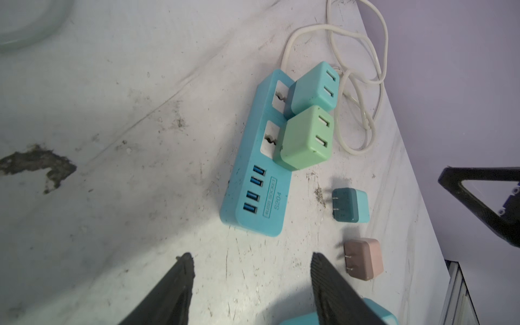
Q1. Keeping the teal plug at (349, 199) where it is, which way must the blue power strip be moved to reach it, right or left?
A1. Right

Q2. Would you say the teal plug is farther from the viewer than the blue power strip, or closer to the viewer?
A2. Farther

